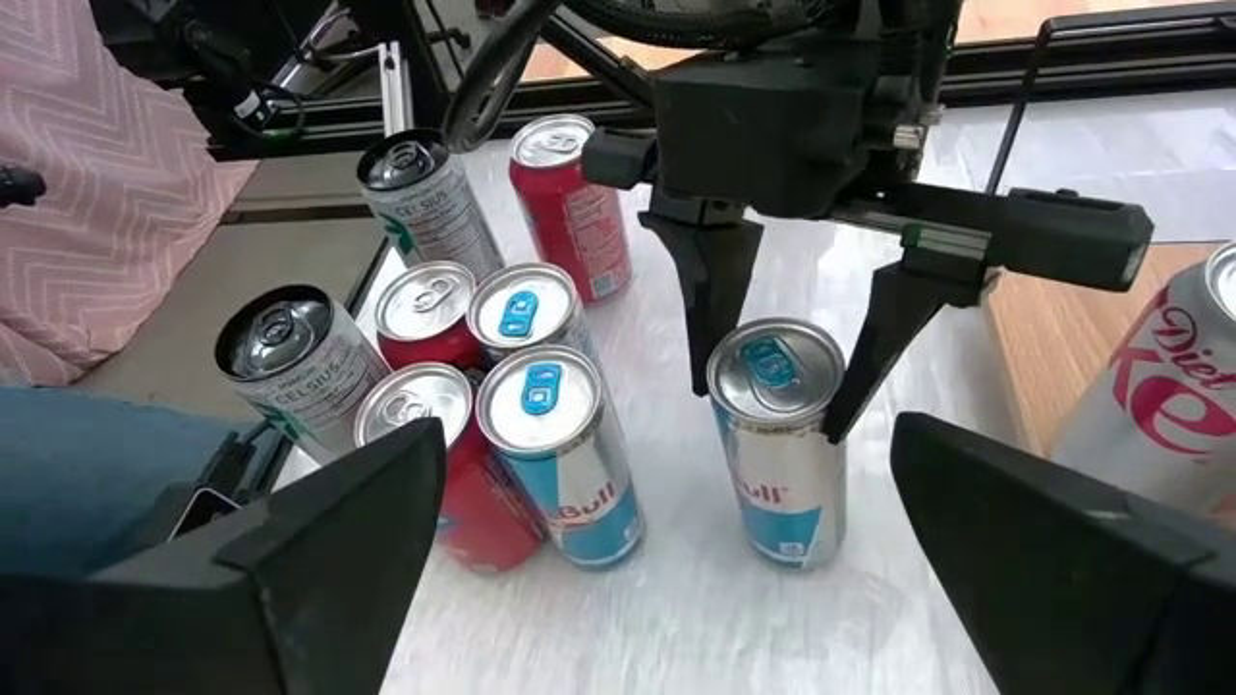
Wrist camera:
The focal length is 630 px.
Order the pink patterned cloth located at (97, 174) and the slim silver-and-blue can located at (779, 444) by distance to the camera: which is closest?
The slim silver-and-blue can
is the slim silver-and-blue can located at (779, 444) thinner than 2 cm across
No
